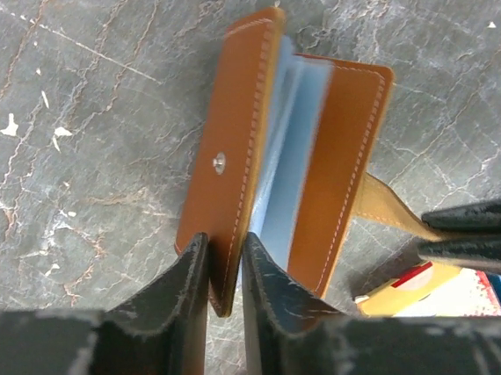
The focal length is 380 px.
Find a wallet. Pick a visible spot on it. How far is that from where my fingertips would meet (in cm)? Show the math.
Where the fingertips would meet: pixel (225, 242), depth ≈ 14.9 cm
Wallet: pixel (282, 184), depth ≈ 15.6 cm
Ahead = object depth − fingertip depth = 15.6 − 14.9 = 0.7 cm
Right of the fingertips ≈ 2.3 cm
Down from the fingertips ≈ -2.2 cm
Total distance = √(ahead² + right² + down²) = √(0.7² + 2.3² + (-2.2)²) = 3.3 cm
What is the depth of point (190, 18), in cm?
18.0
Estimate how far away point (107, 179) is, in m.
0.20
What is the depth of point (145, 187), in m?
0.20
